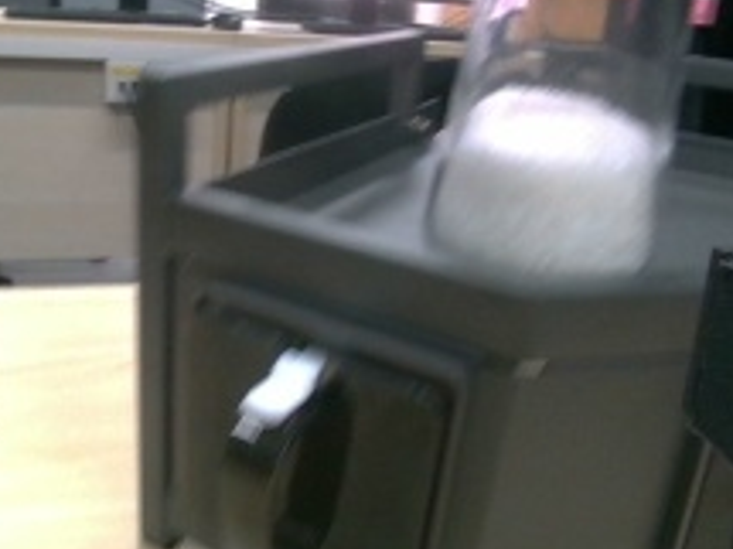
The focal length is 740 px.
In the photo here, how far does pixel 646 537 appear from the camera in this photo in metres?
0.230

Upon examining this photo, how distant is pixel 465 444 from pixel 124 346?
274 mm

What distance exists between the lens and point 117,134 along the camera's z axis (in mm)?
1335

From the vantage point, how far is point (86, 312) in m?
0.454

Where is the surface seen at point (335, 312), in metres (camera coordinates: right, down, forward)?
(-0.010, 0.011, 0.216)

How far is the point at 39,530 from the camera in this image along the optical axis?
0.925 ft

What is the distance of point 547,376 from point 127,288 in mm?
357

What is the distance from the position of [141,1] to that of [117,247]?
2.123 ft

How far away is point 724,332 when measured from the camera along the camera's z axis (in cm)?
9.8

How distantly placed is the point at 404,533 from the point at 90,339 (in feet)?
0.889

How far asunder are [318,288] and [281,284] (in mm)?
12

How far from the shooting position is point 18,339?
1.357ft

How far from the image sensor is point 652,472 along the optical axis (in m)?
0.221

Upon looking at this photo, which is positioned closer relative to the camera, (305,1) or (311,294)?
(311,294)

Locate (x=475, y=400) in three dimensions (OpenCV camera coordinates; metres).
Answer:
(0.027, 0.033, 0.202)

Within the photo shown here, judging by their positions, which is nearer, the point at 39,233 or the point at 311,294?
the point at 311,294

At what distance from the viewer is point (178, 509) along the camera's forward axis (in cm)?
27.3

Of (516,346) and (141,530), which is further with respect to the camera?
(141,530)

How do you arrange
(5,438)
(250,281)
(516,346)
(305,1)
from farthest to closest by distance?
(305,1) > (5,438) > (250,281) > (516,346)

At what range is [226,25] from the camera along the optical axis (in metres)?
1.488

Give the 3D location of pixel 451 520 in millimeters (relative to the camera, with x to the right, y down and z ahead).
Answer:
(22, 68, 215)

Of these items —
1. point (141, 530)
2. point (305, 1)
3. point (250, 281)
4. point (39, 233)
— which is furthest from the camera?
point (305, 1)

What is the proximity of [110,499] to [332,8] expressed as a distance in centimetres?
160.2
